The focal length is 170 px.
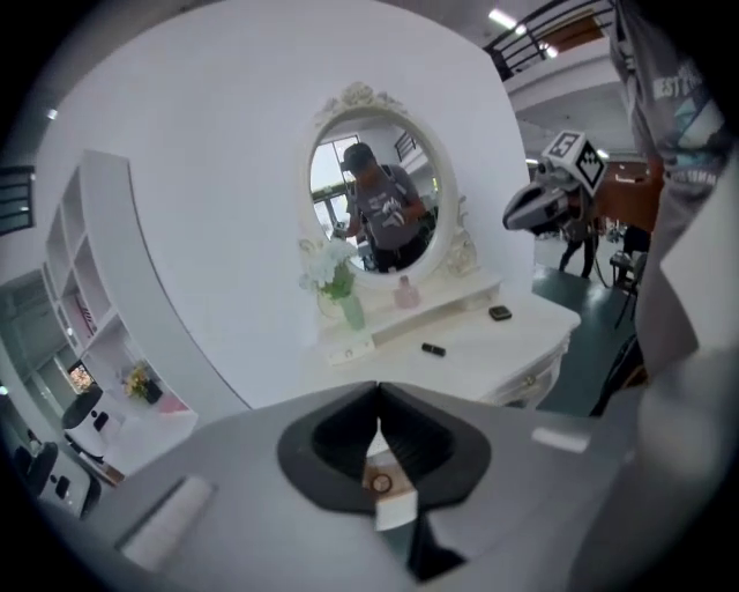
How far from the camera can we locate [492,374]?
381 millimetres

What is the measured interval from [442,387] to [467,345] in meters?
0.17

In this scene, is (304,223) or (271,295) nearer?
(304,223)

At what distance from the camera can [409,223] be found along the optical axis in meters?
0.63

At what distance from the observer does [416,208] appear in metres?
0.61

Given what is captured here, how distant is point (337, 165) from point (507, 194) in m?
0.80

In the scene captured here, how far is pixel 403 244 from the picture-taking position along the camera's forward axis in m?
0.65

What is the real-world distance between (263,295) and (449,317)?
0.71 meters

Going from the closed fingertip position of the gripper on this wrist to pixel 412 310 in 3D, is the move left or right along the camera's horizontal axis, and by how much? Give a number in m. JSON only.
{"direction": "right", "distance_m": 0.131}

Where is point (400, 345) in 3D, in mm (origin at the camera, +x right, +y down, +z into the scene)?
(94, 172, 590)

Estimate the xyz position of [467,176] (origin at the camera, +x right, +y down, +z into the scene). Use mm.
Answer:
(382, -489, 574)

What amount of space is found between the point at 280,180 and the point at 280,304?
0.43 metres

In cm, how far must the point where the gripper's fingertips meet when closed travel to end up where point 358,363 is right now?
49.1

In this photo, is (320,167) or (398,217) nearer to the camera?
(320,167)

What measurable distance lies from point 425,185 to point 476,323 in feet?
1.78

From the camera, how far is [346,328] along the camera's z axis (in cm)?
60.3

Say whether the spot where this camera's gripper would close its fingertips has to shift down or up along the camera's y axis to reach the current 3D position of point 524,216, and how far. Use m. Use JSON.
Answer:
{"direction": "up", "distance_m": 0.174}

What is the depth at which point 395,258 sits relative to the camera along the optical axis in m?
0.66

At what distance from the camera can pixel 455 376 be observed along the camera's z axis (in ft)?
1.37

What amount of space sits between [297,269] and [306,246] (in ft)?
0.31

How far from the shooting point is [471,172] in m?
0.57

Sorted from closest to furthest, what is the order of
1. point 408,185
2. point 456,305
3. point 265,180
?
point 265,180 < point 408,185 < point 456,305

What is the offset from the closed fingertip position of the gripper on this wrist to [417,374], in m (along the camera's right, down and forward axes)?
(0.119, 0.170, 0.355)

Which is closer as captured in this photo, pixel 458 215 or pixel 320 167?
pixel 320 167

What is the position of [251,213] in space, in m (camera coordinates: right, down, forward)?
(-0.399, -0.271, 0.468)

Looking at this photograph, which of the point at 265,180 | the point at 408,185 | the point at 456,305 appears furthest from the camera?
the point at 456,305

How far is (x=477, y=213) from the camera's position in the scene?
0.64 metres
